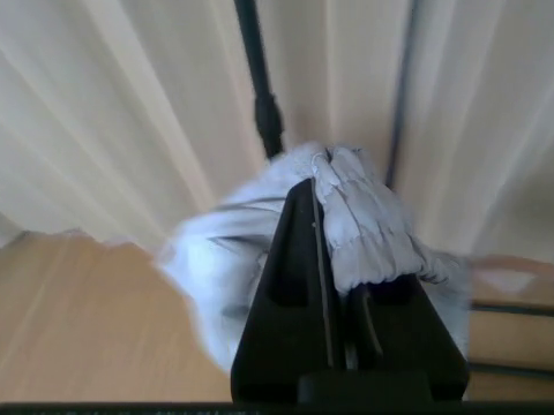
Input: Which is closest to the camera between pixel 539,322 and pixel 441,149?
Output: pixel 441,149
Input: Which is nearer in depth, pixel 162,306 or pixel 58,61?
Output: pixel 58,61
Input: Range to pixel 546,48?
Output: 50.4 centimetres
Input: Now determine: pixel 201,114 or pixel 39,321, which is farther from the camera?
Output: pixel 39,321
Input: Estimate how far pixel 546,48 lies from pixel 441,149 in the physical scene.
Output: 26.8 centimetres
